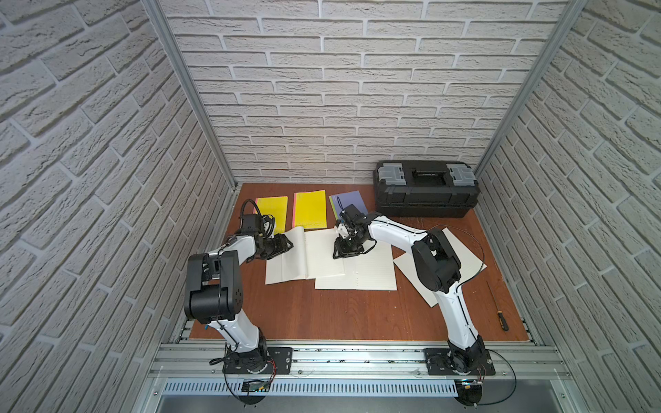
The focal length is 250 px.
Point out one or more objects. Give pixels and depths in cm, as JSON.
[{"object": "aluminium base rail", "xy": [312, 361], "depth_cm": 77.2}, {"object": "black plastic toolbox", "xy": [403, 188], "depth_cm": 98.7}, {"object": "white ventilation grille strip", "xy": [222, 388], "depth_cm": 71.3}, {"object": "black screwdriver", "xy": [502, 319], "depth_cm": 83.1}]
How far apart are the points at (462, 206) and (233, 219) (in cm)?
98.4
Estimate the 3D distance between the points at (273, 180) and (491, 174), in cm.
102.4
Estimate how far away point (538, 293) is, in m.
0.846
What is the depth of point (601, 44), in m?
0.640
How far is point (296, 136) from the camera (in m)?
1.067
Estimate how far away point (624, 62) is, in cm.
58.8
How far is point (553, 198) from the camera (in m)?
0.784
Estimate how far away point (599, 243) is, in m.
0.646
